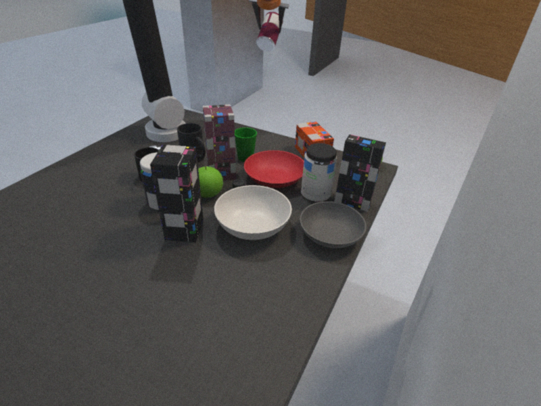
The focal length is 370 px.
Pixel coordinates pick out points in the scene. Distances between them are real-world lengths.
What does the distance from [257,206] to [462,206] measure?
0.507 meters

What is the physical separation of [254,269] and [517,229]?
0.491 m

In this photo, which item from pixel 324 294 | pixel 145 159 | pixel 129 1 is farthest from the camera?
pixel 129 1

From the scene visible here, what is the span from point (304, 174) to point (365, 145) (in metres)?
0.171

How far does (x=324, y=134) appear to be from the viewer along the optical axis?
1.090 meters

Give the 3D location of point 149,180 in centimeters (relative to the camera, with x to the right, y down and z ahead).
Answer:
(-28.2, -5.3, 84.9)

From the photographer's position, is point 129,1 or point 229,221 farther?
point 129,1

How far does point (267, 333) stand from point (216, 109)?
1.856 feet

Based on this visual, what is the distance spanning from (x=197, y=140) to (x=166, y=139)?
177mm

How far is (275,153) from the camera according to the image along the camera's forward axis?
1085 millimetres

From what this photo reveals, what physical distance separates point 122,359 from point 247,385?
21.1cm

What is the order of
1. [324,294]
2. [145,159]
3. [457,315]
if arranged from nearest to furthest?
[457,315], [324,294], [145,159]

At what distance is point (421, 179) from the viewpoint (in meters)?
2.251

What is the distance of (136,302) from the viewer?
0.689 metres

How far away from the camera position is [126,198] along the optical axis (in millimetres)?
945

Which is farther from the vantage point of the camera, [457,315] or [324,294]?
[324,294]

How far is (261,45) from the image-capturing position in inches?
49.49

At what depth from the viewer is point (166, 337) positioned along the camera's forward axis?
63.3 cm

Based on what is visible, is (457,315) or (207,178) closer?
(457,315)

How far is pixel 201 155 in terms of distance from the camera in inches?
41.98

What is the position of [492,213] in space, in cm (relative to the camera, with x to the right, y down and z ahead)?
(32.8, 1.5, 53.9)

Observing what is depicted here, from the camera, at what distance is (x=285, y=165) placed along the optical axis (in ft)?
3.530

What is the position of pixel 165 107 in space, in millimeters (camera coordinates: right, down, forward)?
(-325, -294, 1129)
